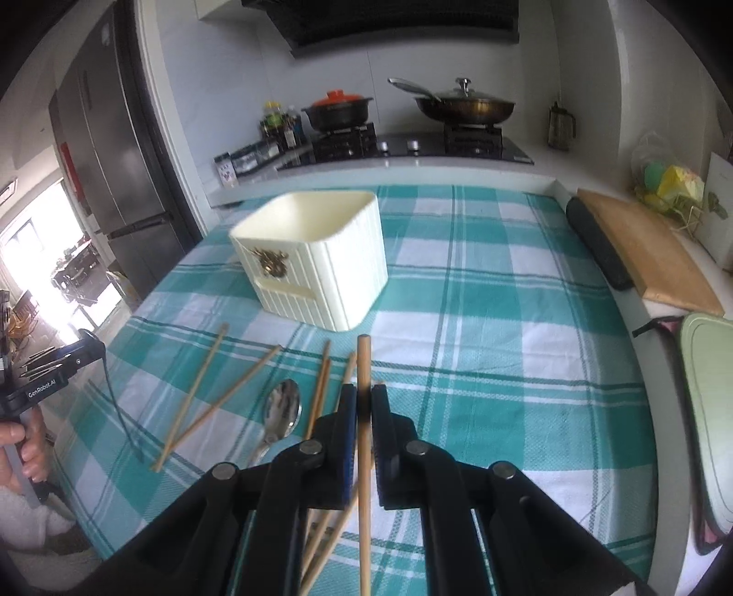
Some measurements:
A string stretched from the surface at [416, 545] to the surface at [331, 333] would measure 249 millimetres.
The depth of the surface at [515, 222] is 457 millimetres.
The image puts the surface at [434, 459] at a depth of 71 millimetres.
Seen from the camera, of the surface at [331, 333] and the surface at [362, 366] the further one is the surface at [331, 333].
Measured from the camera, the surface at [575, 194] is 413 millimetres away.
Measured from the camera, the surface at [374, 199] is 303 millimetres away.
